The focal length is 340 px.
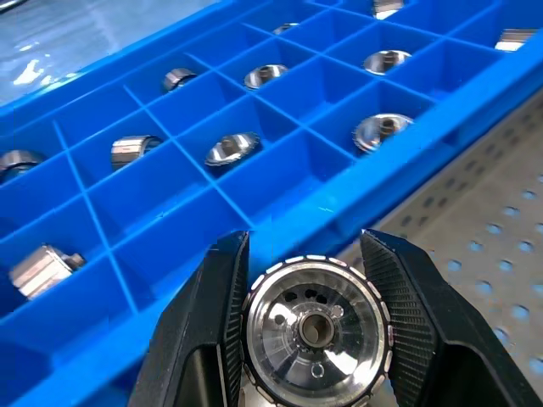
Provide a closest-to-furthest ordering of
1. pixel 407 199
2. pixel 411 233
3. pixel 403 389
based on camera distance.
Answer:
pixel 403 389 → pixel 407 199 → pixel 411 233

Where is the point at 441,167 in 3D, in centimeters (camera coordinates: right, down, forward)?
(7.7, -1.6, 14.7)

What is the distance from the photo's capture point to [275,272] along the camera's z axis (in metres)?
0.085

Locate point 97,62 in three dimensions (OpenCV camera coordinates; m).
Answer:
(-0.122, -0.102, 0.239)

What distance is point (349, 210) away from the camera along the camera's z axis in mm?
120

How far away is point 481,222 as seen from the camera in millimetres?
176

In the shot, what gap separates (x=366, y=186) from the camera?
12.1 cm

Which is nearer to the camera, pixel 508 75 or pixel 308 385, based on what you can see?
pixel 308 385

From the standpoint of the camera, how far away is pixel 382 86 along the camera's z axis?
189 millimetres

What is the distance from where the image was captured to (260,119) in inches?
8.44

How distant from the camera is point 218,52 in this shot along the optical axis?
27.9 cm

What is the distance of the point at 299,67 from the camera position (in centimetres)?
21.5

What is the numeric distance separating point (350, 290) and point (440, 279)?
20 mm

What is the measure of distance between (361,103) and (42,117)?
212 mm

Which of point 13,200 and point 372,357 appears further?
point 13,200

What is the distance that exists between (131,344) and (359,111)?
6.39 inches

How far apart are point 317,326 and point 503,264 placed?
13.2cm

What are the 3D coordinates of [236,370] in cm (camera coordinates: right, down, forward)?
(-0.7, 3.6, 7.1)

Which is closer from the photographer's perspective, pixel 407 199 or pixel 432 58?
pixel 407 199

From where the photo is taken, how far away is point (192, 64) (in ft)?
0.853

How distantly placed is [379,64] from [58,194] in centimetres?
22.4

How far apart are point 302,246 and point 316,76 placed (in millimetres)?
149

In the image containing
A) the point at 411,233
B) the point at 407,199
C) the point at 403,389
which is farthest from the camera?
the point at 411,233
